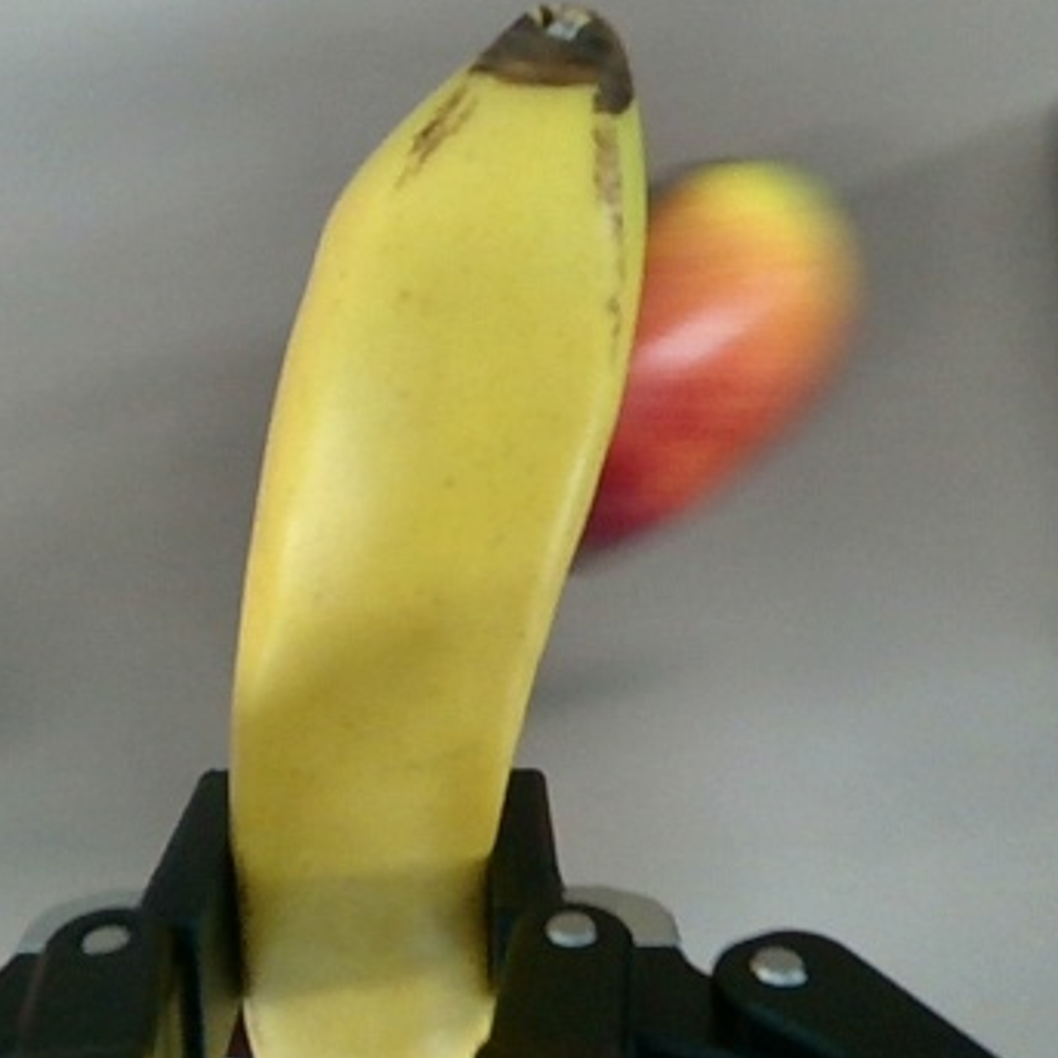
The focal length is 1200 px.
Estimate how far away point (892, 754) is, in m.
0.414
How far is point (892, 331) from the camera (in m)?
0.348
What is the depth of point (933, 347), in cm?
35.1
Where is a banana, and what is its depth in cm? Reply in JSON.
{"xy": [448, 396], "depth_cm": 11.7}
